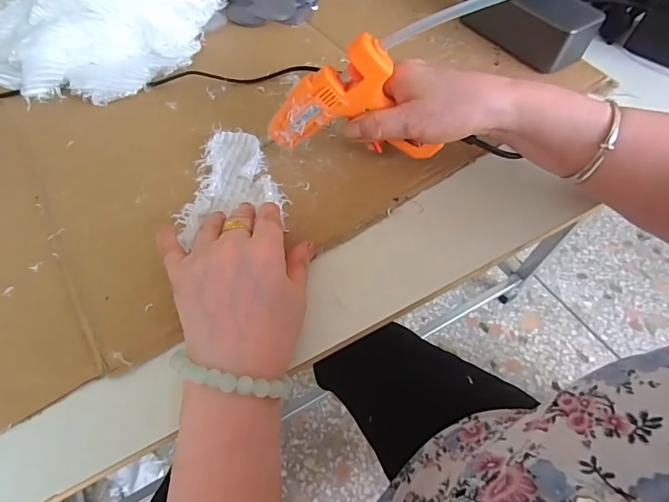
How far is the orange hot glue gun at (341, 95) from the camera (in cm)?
32.7
